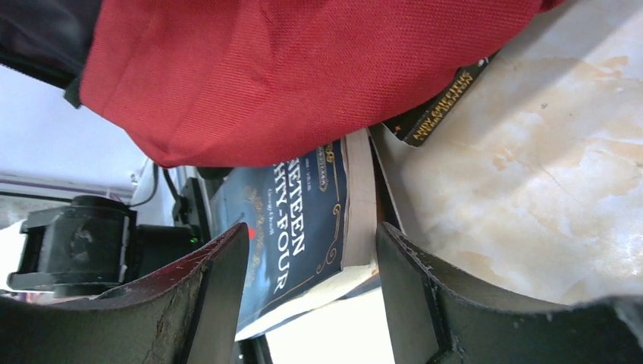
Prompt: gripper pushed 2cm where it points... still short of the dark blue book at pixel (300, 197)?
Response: yes

